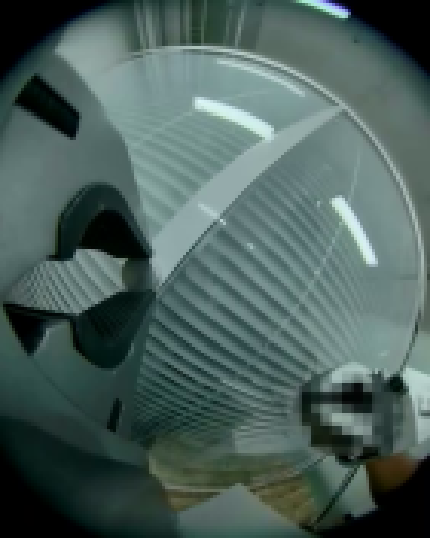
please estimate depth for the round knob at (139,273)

about 9.6 cm

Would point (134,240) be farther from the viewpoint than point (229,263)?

no

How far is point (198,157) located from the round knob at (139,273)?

about 17.2 cm

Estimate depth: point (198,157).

about 14.3 cm

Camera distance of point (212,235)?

about 14.8 cm

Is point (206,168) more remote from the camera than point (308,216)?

no

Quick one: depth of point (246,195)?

about 15.4 cm

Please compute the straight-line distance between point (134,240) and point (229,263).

about 10.6 cm

